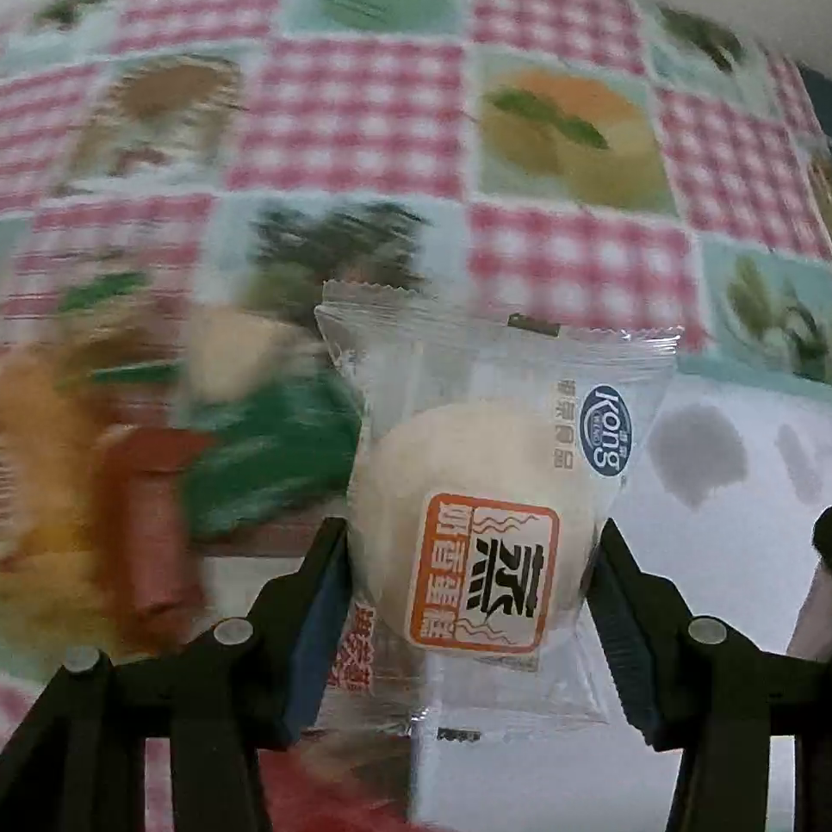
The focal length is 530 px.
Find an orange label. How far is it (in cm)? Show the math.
Position in the image: (487, 555)
Opposite edges: (415, 566), (551, 586)
Size in pixels = √((551 - 415)² + (586 - 566)²) = 137 px
True size ≈ 2.6 cm
Depth = focal length × true size / size in pixels = 530 × 2.6 / 137 = 10.1 cm
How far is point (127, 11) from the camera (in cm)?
24.2
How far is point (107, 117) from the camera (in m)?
0.235
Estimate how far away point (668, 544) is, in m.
0.211
